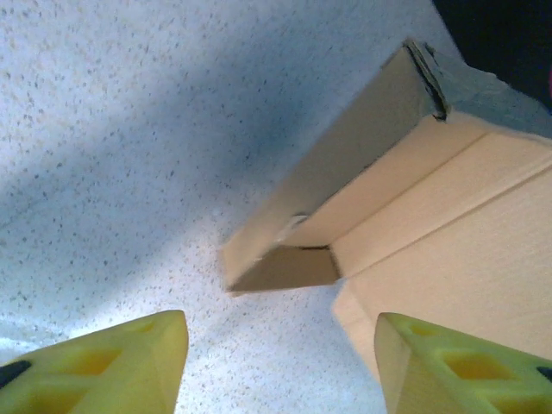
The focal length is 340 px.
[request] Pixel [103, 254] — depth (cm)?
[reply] That's 31.2 centimetres.
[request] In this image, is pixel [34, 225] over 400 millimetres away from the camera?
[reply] No.
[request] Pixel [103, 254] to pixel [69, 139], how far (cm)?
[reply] Estimated: 10.8 centimetres.
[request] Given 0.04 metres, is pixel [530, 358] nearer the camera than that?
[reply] No.
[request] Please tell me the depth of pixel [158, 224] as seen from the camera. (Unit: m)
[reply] It's about 0.335 metres away.
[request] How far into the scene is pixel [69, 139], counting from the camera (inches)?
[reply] That's 11.0 inches.
